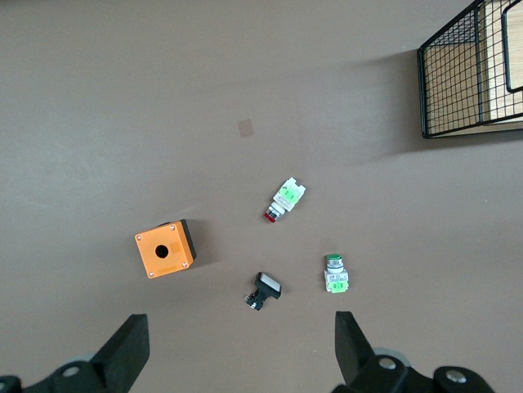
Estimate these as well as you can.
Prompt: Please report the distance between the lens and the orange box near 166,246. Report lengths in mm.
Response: 516

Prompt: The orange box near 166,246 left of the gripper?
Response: yes

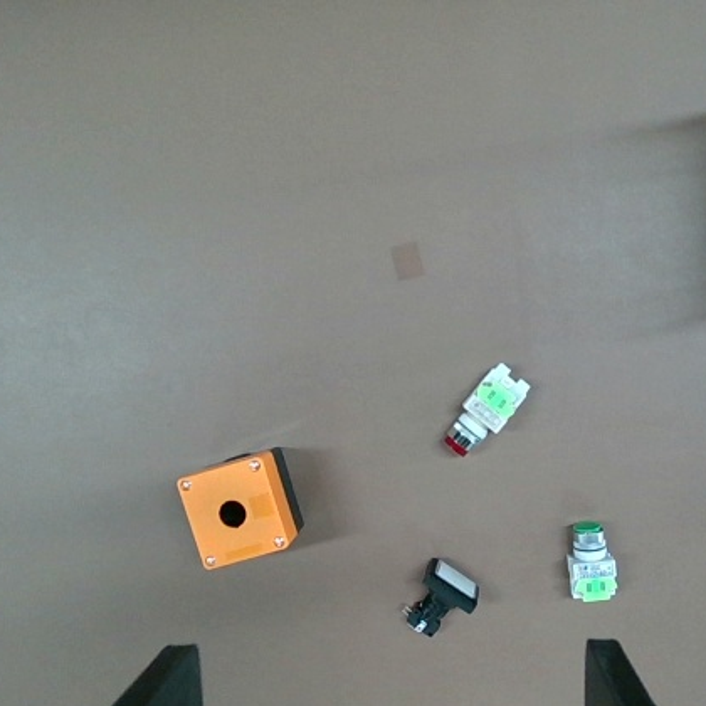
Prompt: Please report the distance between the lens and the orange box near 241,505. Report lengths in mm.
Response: 521

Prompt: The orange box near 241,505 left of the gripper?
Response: yes

